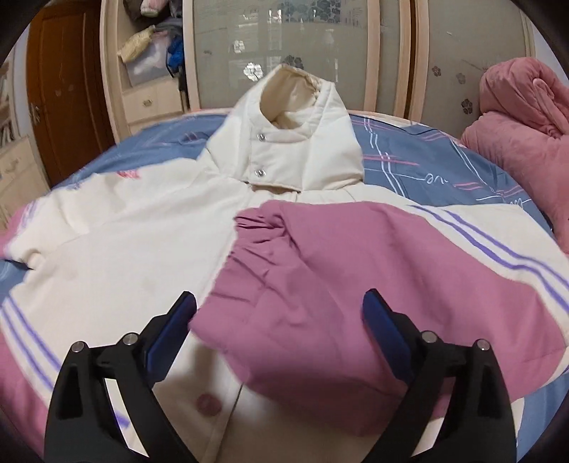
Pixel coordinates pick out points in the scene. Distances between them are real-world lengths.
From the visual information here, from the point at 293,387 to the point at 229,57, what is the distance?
1.051 m

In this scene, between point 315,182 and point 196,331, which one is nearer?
point 196,331

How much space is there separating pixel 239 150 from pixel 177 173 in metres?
0.090

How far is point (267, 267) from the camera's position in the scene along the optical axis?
0.390 ft

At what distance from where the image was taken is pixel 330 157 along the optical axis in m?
0.263

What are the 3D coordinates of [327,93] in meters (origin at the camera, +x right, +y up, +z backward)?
(0.080, 0.243, -0.322)

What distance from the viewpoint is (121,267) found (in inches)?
6.47

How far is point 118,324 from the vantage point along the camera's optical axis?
0.406ft

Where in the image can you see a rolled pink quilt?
(526, 117)

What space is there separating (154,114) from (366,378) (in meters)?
1.354

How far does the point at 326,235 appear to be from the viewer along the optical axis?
0.149 meters

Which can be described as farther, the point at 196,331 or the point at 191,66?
the point at 191,66

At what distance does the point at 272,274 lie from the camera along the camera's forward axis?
0.373ft

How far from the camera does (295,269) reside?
12.1cm

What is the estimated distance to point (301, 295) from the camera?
110 mm

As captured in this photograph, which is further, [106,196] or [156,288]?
[106,196]

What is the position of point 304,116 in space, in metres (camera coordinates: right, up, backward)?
(0.038, 0.190, -0.323)

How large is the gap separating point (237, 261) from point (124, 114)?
1.432 m
